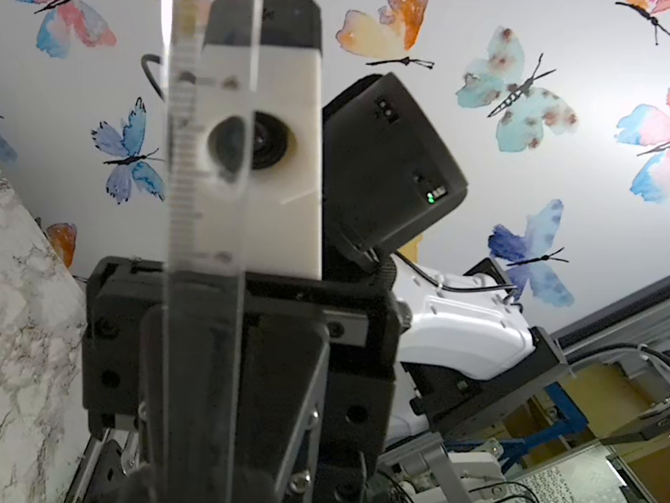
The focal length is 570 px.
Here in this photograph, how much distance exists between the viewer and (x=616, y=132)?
817mm

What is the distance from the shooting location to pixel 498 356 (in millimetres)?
445

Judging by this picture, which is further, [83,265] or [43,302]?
[83,265]

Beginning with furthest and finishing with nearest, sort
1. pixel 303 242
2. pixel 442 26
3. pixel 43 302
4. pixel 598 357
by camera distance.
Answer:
pixel 598 357 → pixel 442 26 → pixel 43 302 → pixel 303 242

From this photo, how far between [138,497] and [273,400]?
55 mm

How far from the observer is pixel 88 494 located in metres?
0.585

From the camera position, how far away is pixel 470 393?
0.493 metres

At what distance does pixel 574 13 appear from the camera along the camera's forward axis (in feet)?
2.496

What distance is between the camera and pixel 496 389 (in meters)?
0.478

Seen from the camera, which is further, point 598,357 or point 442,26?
point 598,357

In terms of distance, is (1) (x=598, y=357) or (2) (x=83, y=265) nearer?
(2) (x=83, y=265)

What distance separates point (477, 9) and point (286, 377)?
27.76 inches

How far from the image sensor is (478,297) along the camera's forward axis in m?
0.449

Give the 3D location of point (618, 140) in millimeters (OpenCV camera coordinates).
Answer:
(340, -138, 821)

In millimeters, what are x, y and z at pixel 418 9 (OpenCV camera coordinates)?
(100, -286, 741)

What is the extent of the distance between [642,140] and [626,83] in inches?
2.85

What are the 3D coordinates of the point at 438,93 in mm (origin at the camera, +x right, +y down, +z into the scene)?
(125, -194, 779)

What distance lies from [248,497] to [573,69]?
0.796 m

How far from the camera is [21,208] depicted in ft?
2.275

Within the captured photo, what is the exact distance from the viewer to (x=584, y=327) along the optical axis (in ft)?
2.961

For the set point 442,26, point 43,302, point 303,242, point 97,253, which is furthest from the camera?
point 97,253

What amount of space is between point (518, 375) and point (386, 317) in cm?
32.2

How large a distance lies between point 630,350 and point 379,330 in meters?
0.772
